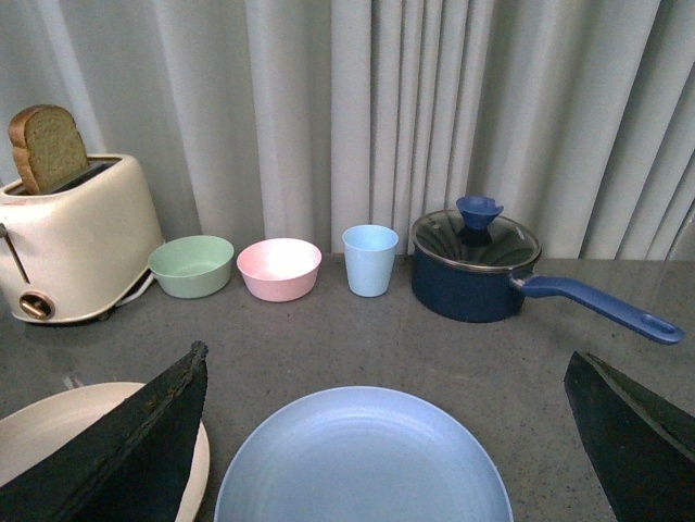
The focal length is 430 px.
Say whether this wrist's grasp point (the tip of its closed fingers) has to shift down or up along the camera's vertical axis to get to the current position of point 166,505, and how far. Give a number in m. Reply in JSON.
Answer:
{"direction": "down", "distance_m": 0.023}

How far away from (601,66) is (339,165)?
0.367 m

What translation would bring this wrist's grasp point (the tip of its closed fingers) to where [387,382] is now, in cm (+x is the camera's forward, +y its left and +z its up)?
(37.0, -3.5, -10.3)

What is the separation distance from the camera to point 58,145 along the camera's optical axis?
1.791ft

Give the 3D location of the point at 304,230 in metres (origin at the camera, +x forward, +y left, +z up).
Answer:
(0.699, 0.070, 0.058)

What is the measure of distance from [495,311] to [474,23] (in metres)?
0.355

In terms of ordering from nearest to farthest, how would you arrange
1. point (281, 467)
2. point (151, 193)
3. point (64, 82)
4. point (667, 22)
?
point (281, 467), point (667, 22), point (64, 82), point (151, 193)

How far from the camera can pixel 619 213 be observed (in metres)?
0.658

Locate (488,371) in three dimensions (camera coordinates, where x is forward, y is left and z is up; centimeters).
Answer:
(48.4, -15.7, -11.8)

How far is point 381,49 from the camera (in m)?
0.539

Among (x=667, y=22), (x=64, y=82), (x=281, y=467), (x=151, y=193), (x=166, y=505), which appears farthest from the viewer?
(x=151, y=193)

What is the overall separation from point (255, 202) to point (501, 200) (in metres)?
0.386

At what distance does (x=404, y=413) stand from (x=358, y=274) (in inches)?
8.62

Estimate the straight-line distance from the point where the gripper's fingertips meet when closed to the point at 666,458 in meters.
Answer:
0.055

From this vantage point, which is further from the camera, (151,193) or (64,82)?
(151,193)

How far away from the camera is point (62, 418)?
1.325 feet

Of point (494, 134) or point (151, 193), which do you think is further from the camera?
point (151, 193)

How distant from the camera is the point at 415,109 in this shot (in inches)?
22.80

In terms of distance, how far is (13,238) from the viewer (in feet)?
1.515

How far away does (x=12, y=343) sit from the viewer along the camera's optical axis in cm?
51.9

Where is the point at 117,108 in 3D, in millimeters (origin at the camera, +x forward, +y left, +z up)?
(615, 330, 227)

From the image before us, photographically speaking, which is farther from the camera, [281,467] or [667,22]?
[667,22]

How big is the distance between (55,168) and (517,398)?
0.614 m

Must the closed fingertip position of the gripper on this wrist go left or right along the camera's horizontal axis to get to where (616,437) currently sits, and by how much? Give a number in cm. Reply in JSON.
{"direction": "right", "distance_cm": 4.5}

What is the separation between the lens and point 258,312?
0.574 meters

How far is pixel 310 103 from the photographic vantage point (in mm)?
611

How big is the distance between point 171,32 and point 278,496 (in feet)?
1.782
